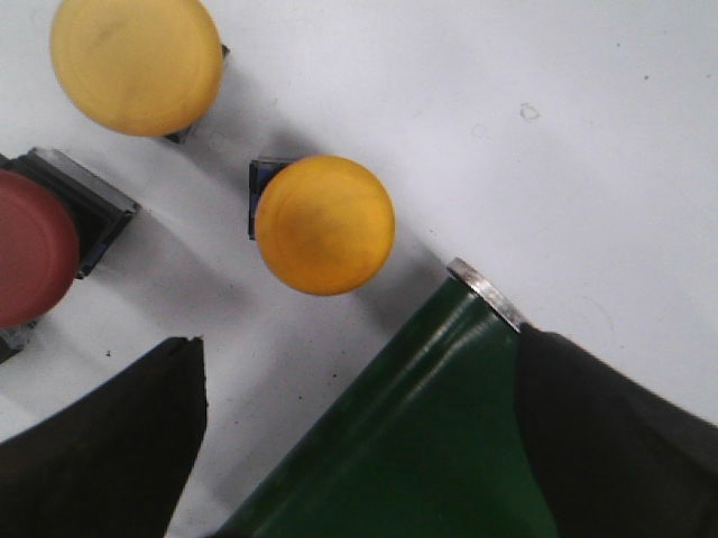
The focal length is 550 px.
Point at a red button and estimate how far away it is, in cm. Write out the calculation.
Pixel: (38, 234)
Edges: (39, 185), (39, 316)
Size in pixels = 316 - 185 = 131 px
Real size ≈ 3.2 cm
Depth = focal length · real size / size in pixels = 550 · 3.2 / 131 = 13.4 cm
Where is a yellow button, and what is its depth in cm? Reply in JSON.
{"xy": [138, 62], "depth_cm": 12.8}
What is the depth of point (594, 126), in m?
0.238
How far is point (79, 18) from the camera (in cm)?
12.4
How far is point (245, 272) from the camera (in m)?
0.217
